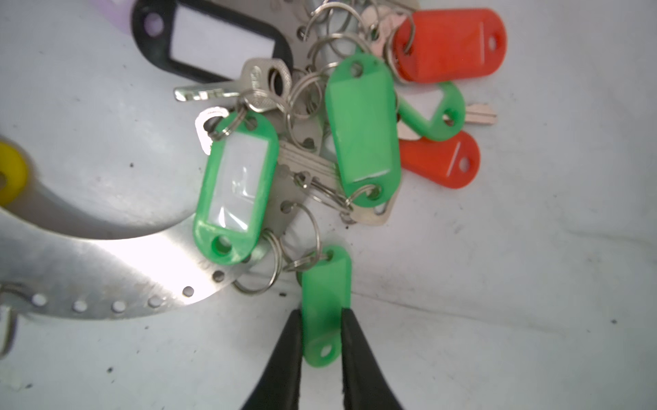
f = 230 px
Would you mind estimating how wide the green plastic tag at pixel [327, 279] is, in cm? Best guess: 2.0 cm.
